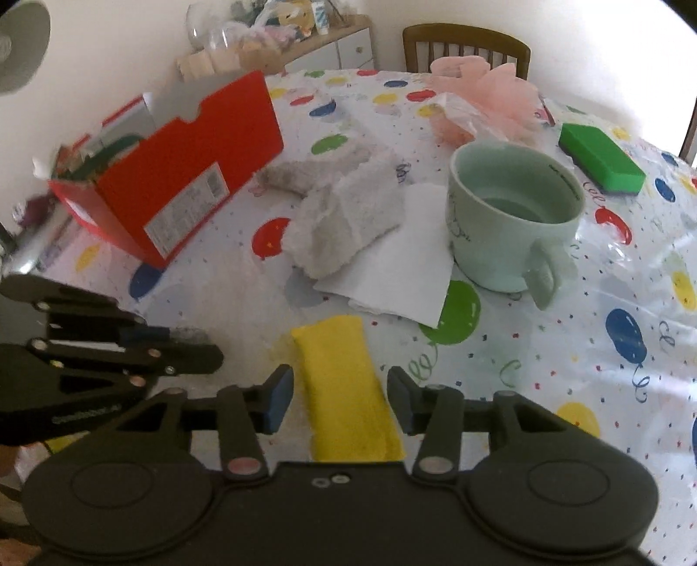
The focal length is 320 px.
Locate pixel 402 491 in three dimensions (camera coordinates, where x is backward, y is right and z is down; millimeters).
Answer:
(-50, 11, 35)

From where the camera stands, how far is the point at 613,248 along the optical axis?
18.8cm

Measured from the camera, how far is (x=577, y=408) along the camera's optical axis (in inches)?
5.84

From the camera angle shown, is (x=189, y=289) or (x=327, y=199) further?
(x=189, y=289)

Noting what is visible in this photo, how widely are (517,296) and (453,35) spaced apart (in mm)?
1091

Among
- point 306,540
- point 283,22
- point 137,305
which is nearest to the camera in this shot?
point 306,540

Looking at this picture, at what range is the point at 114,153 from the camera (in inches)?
10.35

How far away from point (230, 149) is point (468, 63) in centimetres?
25.5

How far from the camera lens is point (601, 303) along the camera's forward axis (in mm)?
182

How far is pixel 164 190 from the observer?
23.8 cm

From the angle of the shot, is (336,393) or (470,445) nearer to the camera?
(470,445)

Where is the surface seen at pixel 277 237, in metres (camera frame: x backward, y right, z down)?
(-0.265, -0.054, -0.050)

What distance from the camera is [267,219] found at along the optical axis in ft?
0.922

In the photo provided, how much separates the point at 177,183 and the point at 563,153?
1.368 ft

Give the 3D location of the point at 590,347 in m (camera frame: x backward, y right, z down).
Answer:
(-0.165, 0.162, 0.033)

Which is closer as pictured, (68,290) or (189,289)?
(68,290)

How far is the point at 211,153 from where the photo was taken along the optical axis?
0.266m

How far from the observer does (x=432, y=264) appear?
0.712 feet

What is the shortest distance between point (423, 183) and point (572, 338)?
0.185 metres

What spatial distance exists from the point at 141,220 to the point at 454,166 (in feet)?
0.781

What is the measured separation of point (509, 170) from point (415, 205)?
0.282ft

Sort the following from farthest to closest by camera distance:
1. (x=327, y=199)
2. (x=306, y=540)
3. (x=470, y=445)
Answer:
(x=327, y=199) > (x=470, y=445) > (x=306, y=540)

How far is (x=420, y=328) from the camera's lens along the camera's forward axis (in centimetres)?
19.6
